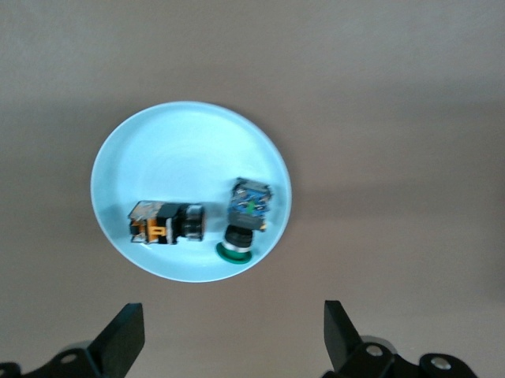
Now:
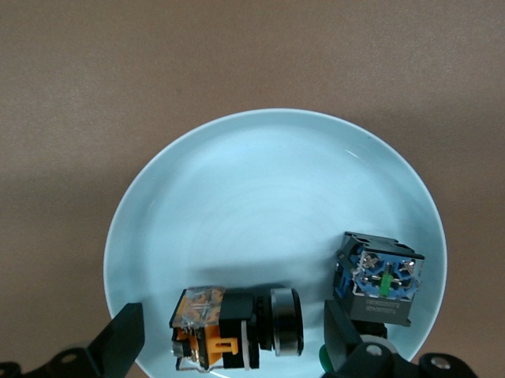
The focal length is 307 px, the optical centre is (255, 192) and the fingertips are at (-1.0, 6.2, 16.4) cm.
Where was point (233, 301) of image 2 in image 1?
[167, 208]
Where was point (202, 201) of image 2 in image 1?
[153, 149]
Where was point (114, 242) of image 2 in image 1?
[97, 169]
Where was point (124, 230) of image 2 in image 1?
[104, 162]
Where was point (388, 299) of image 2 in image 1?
[251, 216]
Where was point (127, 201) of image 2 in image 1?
[107, 145]
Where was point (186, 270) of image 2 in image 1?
[141, 189]
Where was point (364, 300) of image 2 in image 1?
[237, 215]
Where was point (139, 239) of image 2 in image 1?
[113, 168]
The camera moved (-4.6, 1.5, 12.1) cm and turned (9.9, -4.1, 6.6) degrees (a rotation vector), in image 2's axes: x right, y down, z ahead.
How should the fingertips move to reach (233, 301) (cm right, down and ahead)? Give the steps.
In image 1: (167, 208)
Lens distortion: small
With the camera's turn undone = (167, 208) rotated by (-9.9, 4.1, -6.6) degrees = (194, 270)
Disparity in x = 194 - 233 = -39 px
Pixels from centre = 194 - 255 = -61 px
Depth = (focal length · move right - pixels from centre · move ahead) / disparity = (307 · (-4.6) - (-61) · 12.1) / (-39) = (-1412.2 - (-738.1)) / (-39) = -674.1 / (-39) = 17.3 cm
Right of the camera = (x - centre x) · depth / focal length = (233 - 255) · 17.3 / 307 = -1.2 cm
Down from the camera = (y - centre y) · depth / focal length = (301 - 192) · 17.3 / 307 = 6.1 cm
Offset = (right, down, depth) - fingertips = (-1.2, 6.1, 17.3) - (-1.0, 6.2, 16.4) = (-0.2, -0.1, 0.9) cm
Between the fingers? maybe
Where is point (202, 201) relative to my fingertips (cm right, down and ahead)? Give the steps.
In image 1: (153, 149)
Lens distortion: small
With the camera's turn undone = (153, 149) rotated by (-9.9, 4.1, -6.6) degrees = (176, 213)
Disparity in x = 176 - 202 = -26 px
Pixels from centre = 176 - 255 = -79 px
Depth = (focal length · move right - pixels from centre · move ahead) / disparity = (307 · (-4.6) - (-79) · 12.1) / (-26) = (-1412.2 - (-955.9)) / (-26) = -456.3 / (-26) = 17.6 cm
Right of the camera = (x - centre x) · depth / focal length = (202 - 255) · 17.6 / 307 = -3.0 cm
Down from the camera = (y - centre y) · depth / focal length = (201 - 192) · 17.6 / 307 = 0.5 cm
Offset = (right, down, depth) - fingertips = (-3.0, 0.5, 17.6) - (-1.0, 6.2, 16.4) = (-2.0, -5.7, 1.2) cm
Between the fingers? no
